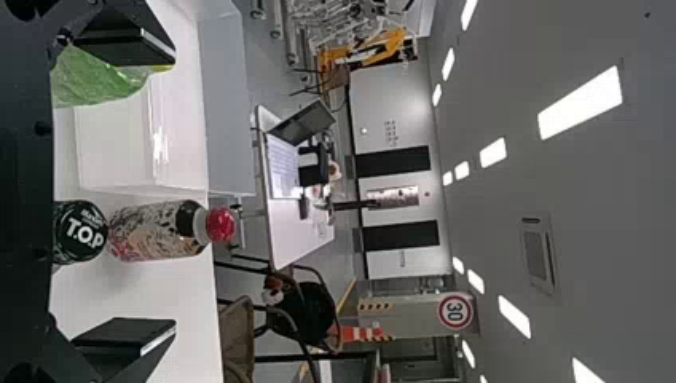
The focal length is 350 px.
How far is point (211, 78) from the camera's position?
24.08 inches

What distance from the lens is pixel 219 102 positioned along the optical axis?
610mm

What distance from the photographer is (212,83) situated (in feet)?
2.006
